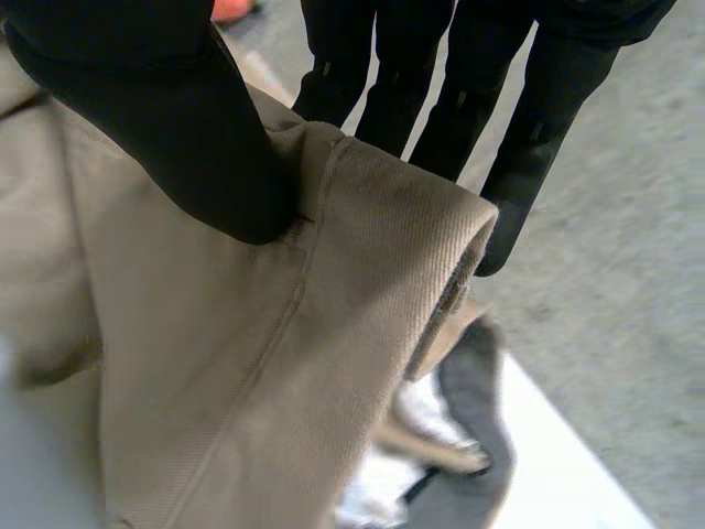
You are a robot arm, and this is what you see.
Give me the depth of the point at (629,54). Report lengths in millimetres. Roughly is fine.
Answer: About 526 mm.
What's the 3D distance the point at (640,196) to the point at (674,147) in millimetres? Roughly is fine.
Answer: About 66 mm.
Work out how far the point at (606,284) is from the camera's viewpoint. Report lengths in millimetres. Roughly is fine.
Answer: About 555 mm.
Report the depth value at the point at (640,196). Report lengths in millimetres. Roughly is fine.
Answer: About 532 mm.
